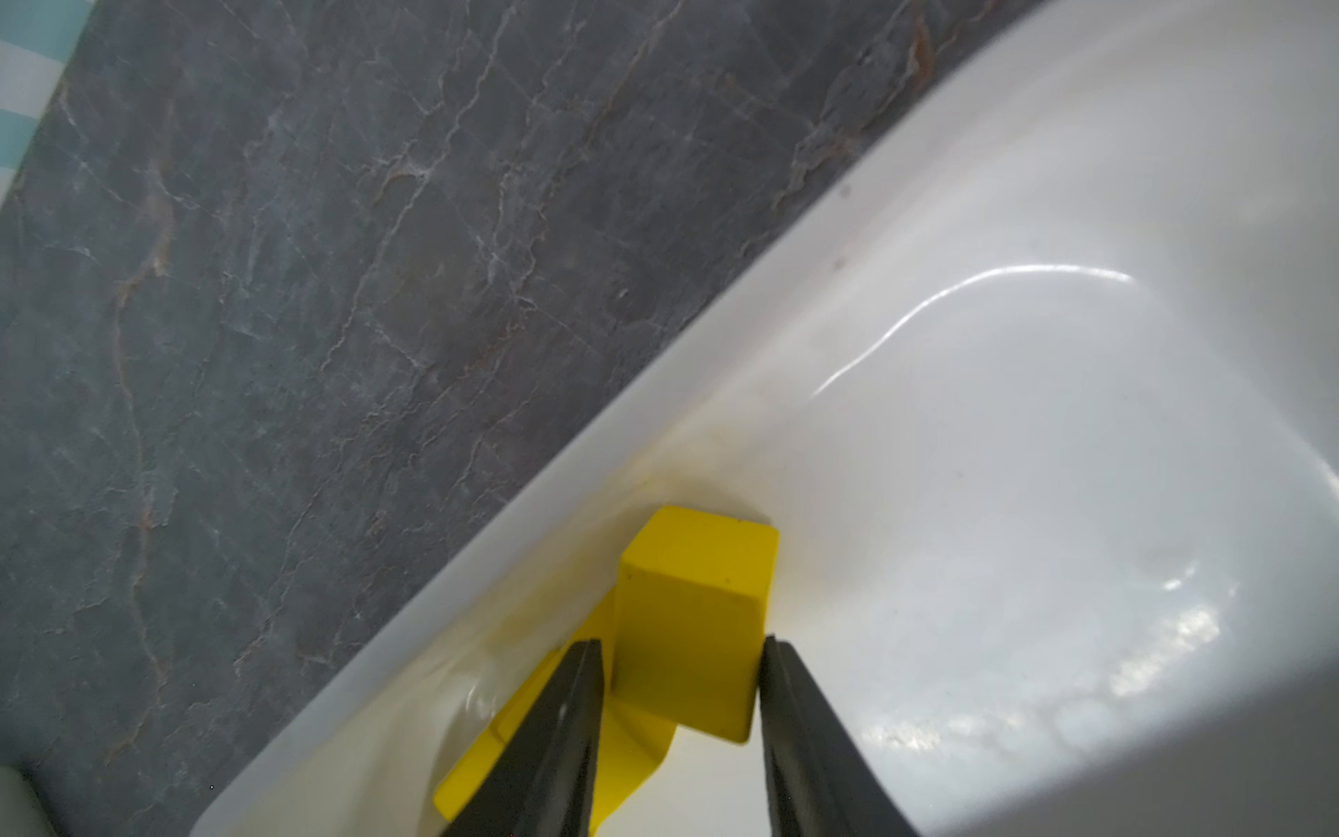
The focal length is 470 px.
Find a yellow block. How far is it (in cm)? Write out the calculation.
Pixel: (699, 562)
Edges: (616, 610), (763, 633)
Size in the image = √((763 − 616)² + (633 − 610)²) = 149 px
Actual size ≈ 2.8 cm
Depth = focal length × actual size / size in the image = 470 × 2.8 / 149 = 8.8 cm
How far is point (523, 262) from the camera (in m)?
0.124
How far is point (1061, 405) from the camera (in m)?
0.092
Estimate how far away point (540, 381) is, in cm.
12.7
